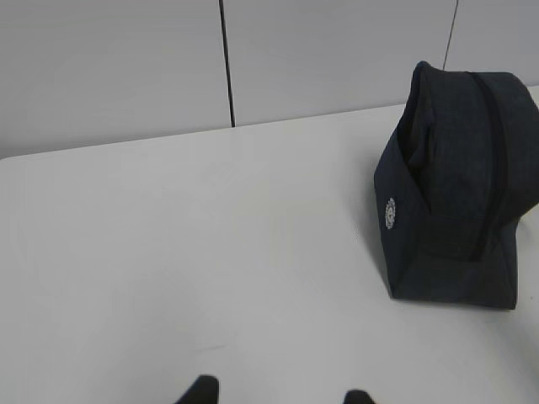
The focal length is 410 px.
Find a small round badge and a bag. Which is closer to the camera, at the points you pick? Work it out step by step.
Small round badge: pixel (390, 206), depth: about 38.6 cm
Bag: pixel (457, 172), depth: about 30.3 cm
Comparison: 30.3 < 38.6
Answer: bag
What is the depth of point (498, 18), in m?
0.607
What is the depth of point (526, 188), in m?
0.301
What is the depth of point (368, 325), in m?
0.365
